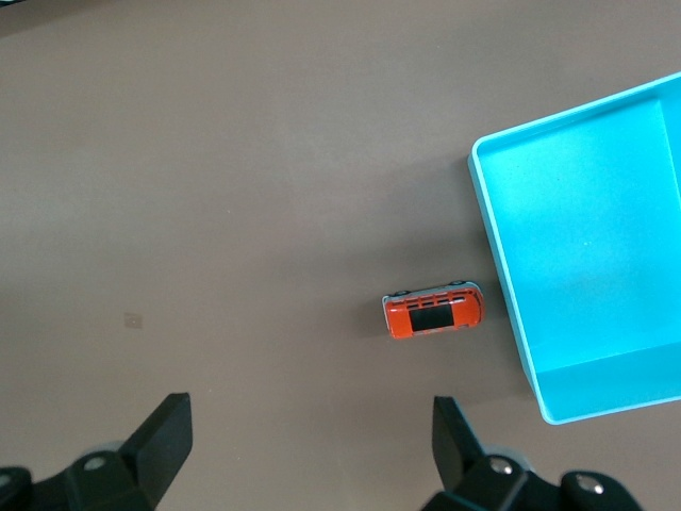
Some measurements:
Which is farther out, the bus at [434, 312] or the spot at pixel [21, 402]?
The spot at pixel [21, 402] is deeper.
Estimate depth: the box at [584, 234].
Roughly 50.2cm from the viewpoint.
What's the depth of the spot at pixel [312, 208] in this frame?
The spot at pixel [312, 208] sits about 54.8cm away.
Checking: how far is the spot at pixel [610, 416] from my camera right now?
I'd estimate 53.2cm.
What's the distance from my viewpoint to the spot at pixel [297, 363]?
Somewhere near 58.5cm.
